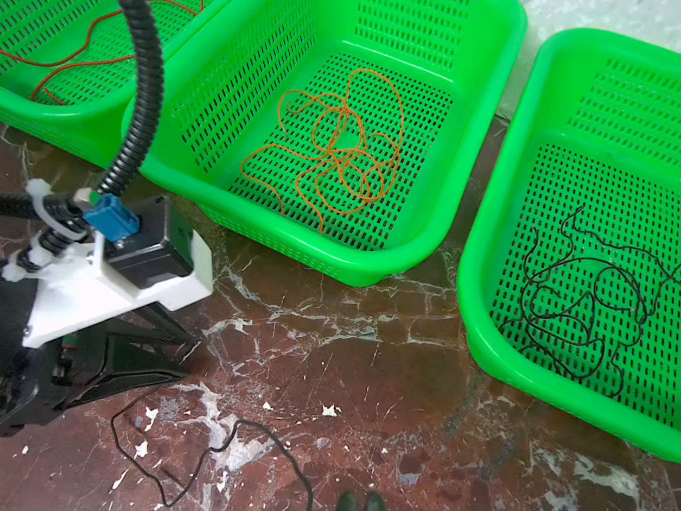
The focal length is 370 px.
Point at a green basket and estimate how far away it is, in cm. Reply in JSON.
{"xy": [431, 27], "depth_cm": 43.4}
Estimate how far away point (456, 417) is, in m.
0.30
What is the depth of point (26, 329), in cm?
18.5
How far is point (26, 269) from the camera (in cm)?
17.3
